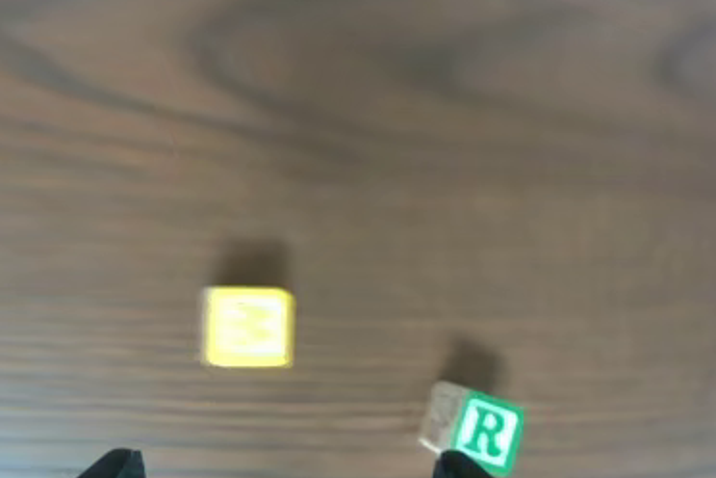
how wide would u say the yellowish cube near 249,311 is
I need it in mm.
Best guess: 34 millimetres.
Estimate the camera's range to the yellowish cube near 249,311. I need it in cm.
It's about 24.5 centimetres away.
